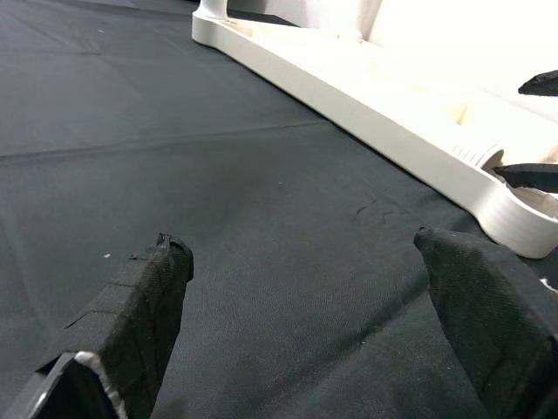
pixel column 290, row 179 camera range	0.296m
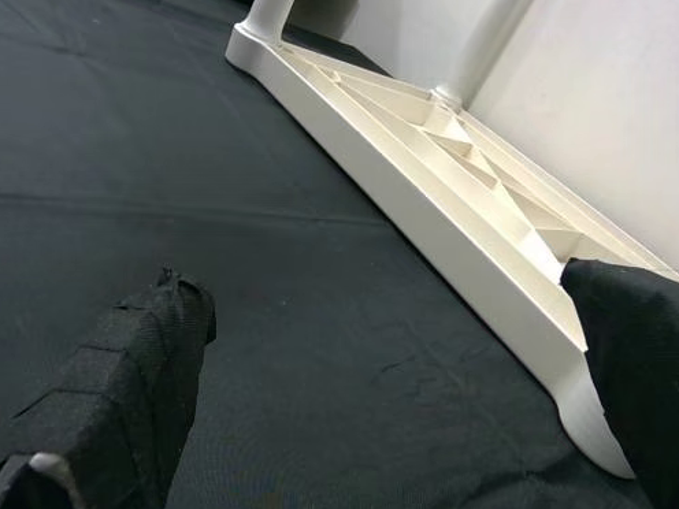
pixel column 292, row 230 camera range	0.376m
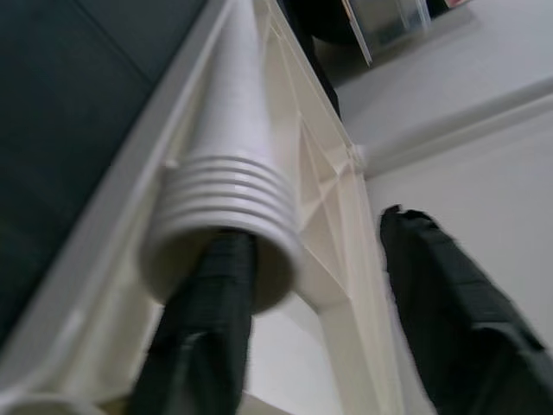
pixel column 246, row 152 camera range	0.101m
